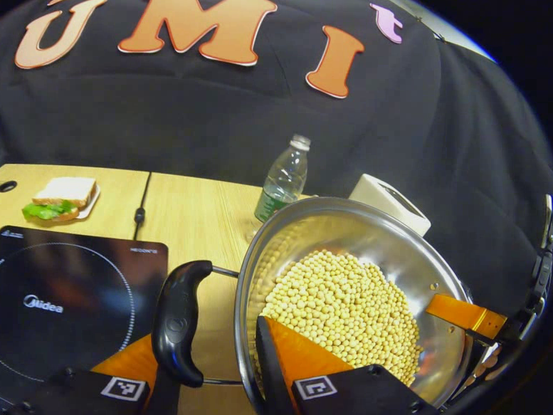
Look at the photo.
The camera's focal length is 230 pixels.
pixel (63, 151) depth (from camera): 441 millimetres
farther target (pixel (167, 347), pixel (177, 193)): pixel (177, 193)
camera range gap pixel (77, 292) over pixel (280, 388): 93 millimetres
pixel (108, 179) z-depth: 457 millimetres
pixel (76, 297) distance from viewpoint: 153 millimetres
